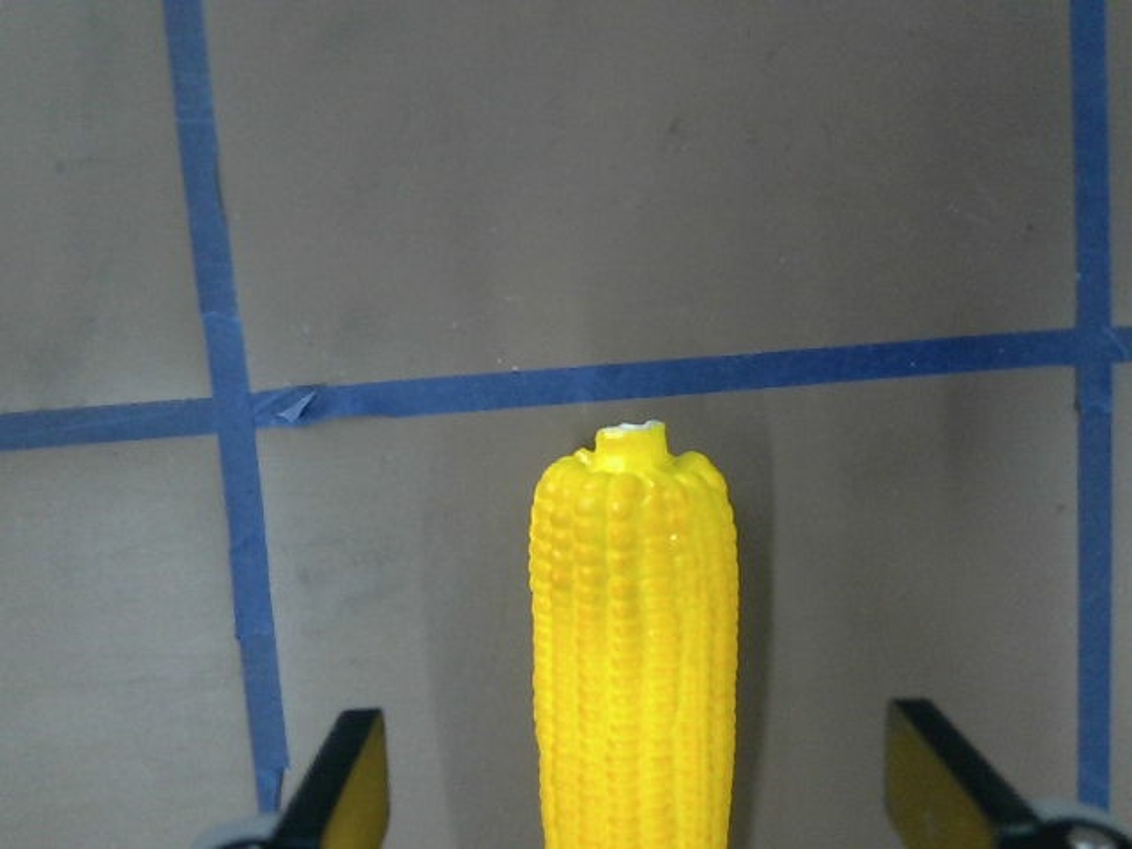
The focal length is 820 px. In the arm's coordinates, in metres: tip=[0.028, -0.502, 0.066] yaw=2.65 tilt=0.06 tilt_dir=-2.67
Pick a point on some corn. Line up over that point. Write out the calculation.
Corn: at (634, 570)
Where the gripper would land: (619, 674)
Error right in the image ≈ 0.004 m
Error up in the image ≈ 0.024 m
Image right, in the arm's axes = (cos(yaw), sin(yaw)) = (cos(2.65), sin(2.65)) = (-0.882, 0.472)
Image up, in the arm's axes = (-sin(yaw), cos(yaw)) = (-0.472, -0.882)
Move = error right · image right + error up · image up = 0.004 · (-0.882, 0.472) + 0.024 · (-0.472, -0.882) = (-0.015, -0.019) m
Target = tip + move = (0.028, -0.502) + (-0.015, -0.019) = (0.013, -0.521) m
Length of the move = √((-0.015)² + (-0.019)²) = 0.024 m
Lined up to begin with (within 0.02 m)? 0.024 ≥ 0.02, so no
